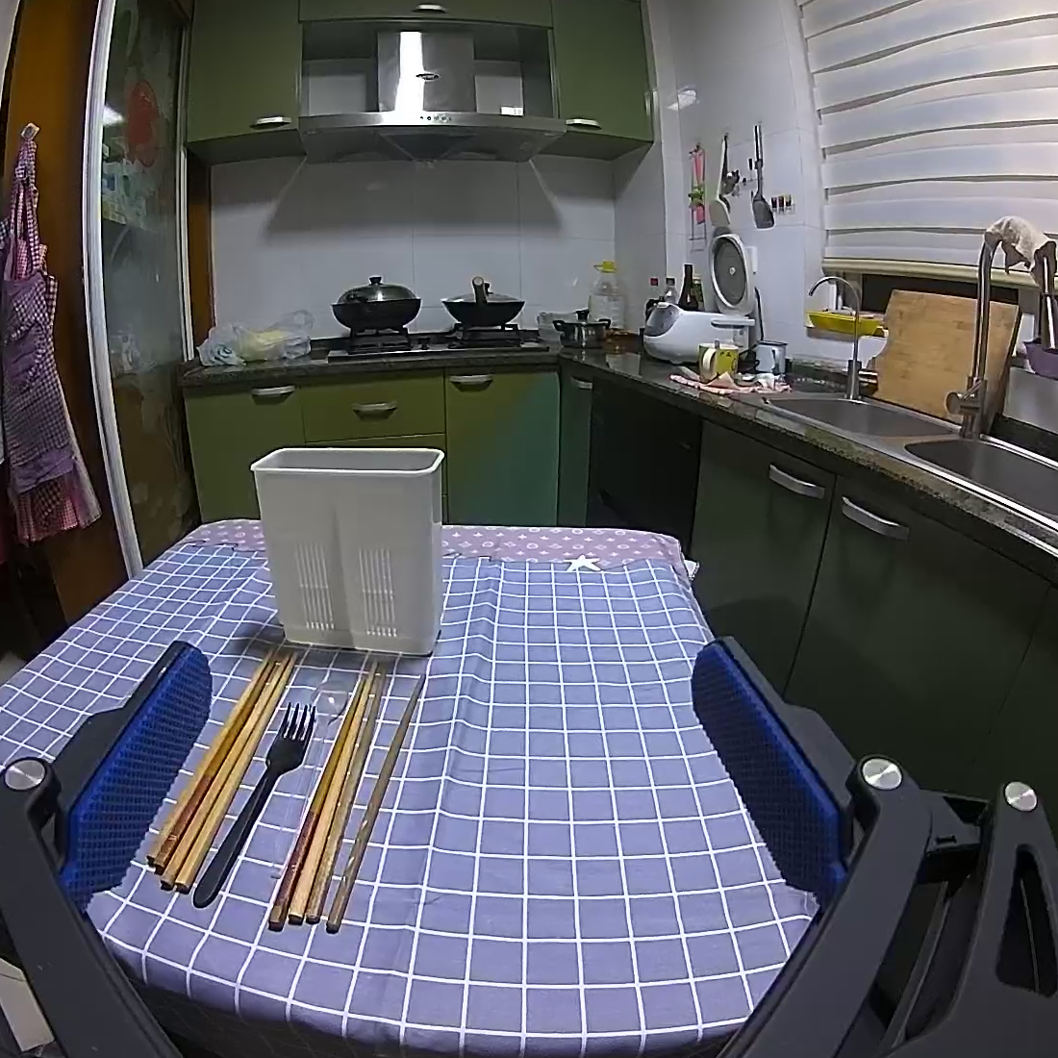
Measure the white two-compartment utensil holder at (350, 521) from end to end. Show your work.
Real span: about 16.6 cm
Opposite edges: (347, 448), (347, 646)
Apparent span = 646 - 448 = 198 px
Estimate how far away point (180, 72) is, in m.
1.630
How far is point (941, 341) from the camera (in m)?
0.940
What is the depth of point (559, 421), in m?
2.034
